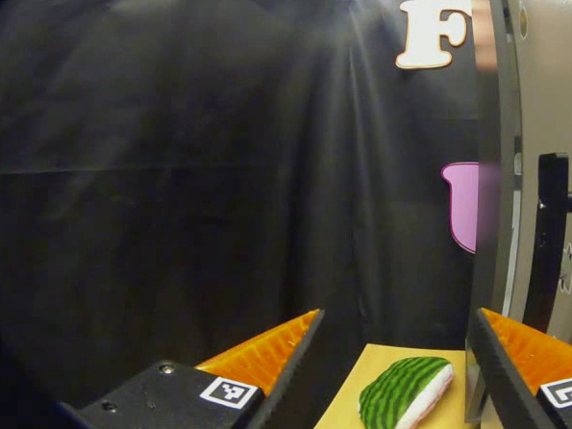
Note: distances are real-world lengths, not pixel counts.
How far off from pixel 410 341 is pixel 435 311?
184 mm

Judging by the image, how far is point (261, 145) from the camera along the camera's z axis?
59.6cm

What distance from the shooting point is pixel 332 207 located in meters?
0.800

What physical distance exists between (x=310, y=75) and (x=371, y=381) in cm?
88.2

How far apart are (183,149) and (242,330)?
40.1 cm

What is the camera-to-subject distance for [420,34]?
68.0 cm

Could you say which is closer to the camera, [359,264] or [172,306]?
[172,306]

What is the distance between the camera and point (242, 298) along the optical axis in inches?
23.48

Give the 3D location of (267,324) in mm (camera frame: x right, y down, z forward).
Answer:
(-59, 277, 658)

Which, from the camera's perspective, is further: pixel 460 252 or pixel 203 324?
pixel 460 252

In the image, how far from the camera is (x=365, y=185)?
86.6cm

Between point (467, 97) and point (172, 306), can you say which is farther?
point (467, 97)

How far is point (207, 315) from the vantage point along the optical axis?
51.4cm

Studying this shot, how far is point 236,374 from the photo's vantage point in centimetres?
9.6

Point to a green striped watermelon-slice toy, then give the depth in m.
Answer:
(405,394), 0.469 m

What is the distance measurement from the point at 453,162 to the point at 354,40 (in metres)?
0.516

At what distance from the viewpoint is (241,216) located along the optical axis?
22.88 inches

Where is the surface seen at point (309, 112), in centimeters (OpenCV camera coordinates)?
(4.4, -27.4, 69.9)
